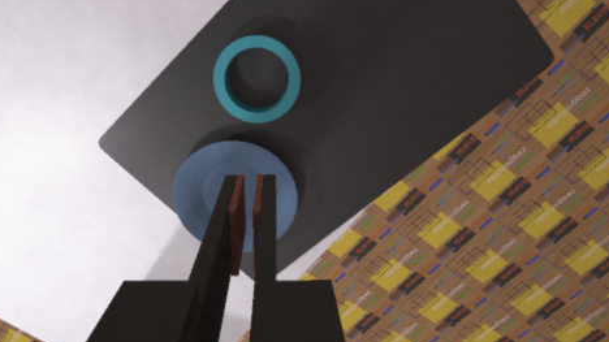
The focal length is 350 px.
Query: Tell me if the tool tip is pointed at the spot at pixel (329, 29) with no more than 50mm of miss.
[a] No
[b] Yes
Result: a
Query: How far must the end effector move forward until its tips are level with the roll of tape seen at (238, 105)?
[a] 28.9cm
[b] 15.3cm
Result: a
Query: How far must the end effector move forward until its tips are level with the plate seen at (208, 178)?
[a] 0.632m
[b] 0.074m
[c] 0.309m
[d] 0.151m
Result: c
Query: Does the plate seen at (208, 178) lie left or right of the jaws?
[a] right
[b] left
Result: b
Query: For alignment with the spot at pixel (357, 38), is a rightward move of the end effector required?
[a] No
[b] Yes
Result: b
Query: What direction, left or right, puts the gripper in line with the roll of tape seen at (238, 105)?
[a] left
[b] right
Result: a
